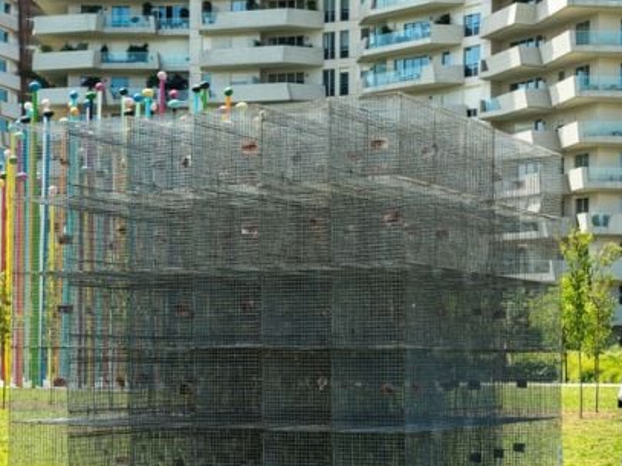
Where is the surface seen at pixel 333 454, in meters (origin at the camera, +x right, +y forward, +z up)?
(0.19, 11.76, -1.81)

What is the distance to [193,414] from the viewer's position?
1276 centimetres

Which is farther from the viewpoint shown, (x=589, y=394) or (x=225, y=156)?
(x=589, y=394)

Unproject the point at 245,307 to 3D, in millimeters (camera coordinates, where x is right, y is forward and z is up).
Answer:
(-569, 12537, -649)

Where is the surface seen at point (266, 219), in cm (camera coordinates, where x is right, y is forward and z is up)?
(-38, 1241, 12)

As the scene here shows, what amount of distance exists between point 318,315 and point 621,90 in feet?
226

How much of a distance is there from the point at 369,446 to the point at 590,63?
70.3 meters

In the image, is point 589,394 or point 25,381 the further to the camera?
point 589,394

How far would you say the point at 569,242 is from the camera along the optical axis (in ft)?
139

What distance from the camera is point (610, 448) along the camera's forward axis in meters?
26.4

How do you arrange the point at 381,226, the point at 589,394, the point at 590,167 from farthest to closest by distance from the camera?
the point at 590,167
the point at 589,394
the point at 381,226

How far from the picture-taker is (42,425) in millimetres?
13314

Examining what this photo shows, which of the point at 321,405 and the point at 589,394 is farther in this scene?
the point at 589,394

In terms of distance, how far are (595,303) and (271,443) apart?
94.1 feet

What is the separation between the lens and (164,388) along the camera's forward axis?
1321 cm

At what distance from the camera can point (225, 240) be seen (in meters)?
12.6

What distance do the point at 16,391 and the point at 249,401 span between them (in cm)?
256

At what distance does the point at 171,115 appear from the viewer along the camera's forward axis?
13334mm

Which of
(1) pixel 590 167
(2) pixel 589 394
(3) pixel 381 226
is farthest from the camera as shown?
(1) pixel 590 167

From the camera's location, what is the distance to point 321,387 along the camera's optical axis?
40.3 ft

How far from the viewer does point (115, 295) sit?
13.3 meters

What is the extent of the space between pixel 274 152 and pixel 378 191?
3.43 ft

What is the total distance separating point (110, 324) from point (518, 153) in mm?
4393
